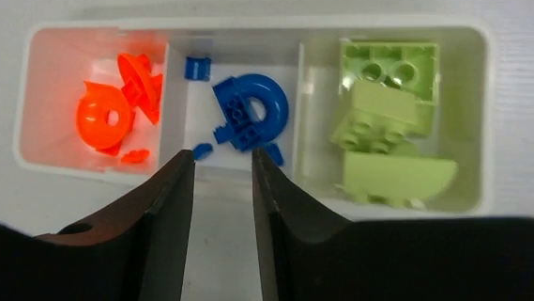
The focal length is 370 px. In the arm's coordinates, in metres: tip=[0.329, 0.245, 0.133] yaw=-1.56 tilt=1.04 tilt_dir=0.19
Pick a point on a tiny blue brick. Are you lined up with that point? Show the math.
Tiny blue brick: at (197, 71)
Going straight down, the gripper lands at: (277, 158)
Error right in the picture: about -0.051 m
Error up in the picture: about 0.062 m
Picture right, in the arm's axes = (cos(yaw), sin(yaw)) = (cos(-1.56), sin(-1.56)) = (0.011, -1.000)
Picture up, in the arm's axes = (-sin(yaw), cos(yaw)) = (1.000, 0.011)
Move = error right * picture right + error up * picture up = -0.051 * (0.011, -1.000) + 0.062 * (1.000, 0.011) = (0.061, 0.052) m
Goal = tip + move = (0.329, 0.245) + (0.061, 0.052) = (0.390, 0.297) m
Length of the move = sqrt(0.061^2 + 0.052^2) = 0.080 m
Lined up (within 0.02 m)? 0.080 >= 0.02, so no
